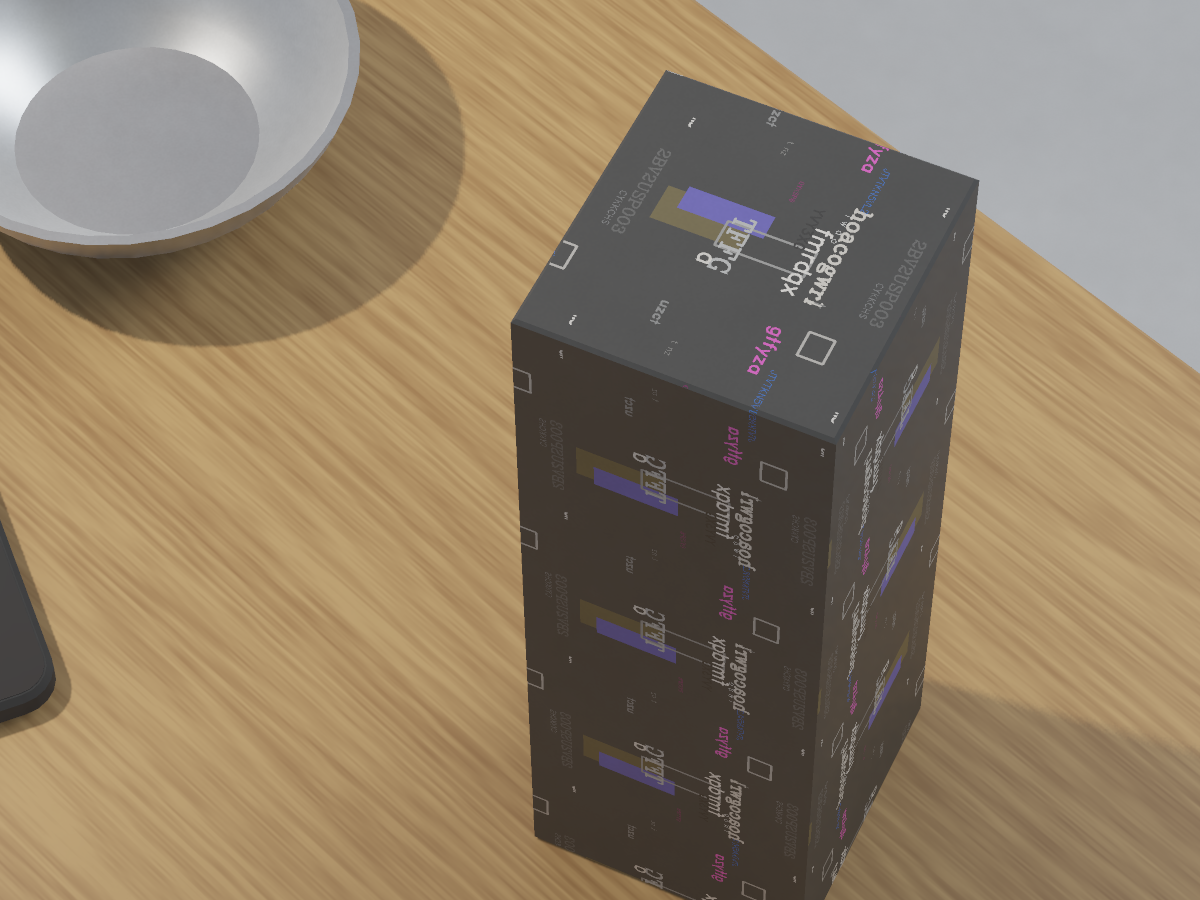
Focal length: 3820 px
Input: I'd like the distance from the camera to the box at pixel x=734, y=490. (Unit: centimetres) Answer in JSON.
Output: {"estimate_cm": 75.9}
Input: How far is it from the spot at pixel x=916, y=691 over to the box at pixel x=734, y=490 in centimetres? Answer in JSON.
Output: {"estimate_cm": 17.5}
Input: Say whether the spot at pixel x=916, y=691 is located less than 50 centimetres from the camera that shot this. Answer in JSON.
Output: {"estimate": false}
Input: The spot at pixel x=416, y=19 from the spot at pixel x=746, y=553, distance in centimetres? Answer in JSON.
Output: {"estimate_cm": 33.4}
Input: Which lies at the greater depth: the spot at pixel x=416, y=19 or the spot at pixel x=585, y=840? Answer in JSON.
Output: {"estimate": "spot at pixel x=416, y=19"}
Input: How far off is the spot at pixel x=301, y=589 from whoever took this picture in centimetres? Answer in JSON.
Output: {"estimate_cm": 95.6}
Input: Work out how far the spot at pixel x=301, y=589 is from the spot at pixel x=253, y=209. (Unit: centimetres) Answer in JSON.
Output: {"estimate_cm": 10.1}
